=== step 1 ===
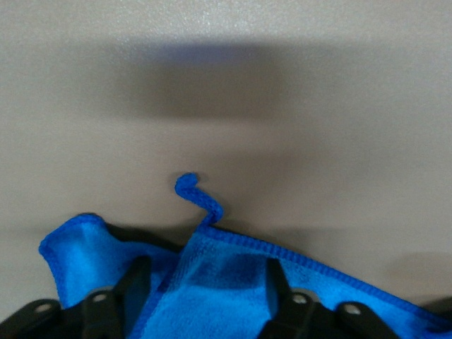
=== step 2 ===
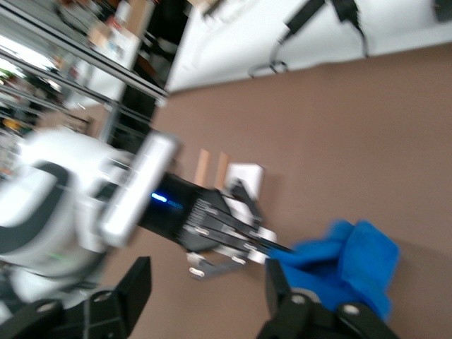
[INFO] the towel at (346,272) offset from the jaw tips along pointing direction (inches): 1.3
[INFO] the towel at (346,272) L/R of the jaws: right
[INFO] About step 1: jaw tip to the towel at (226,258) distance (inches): 0.8
